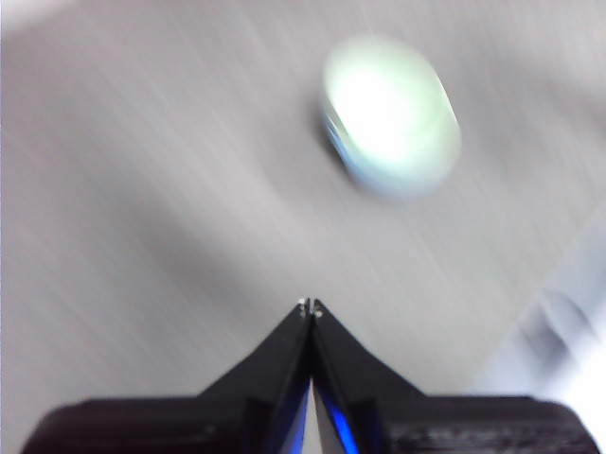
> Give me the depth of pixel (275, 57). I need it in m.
That's 0.613m.
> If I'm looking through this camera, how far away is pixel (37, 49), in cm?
Maybe 59.0cm.
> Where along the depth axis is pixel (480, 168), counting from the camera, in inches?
It's 21.9in away.
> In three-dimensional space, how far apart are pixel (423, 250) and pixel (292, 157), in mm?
Around 198mm.
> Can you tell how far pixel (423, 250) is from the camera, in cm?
Close to 50.1cm.
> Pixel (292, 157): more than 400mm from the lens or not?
Yes
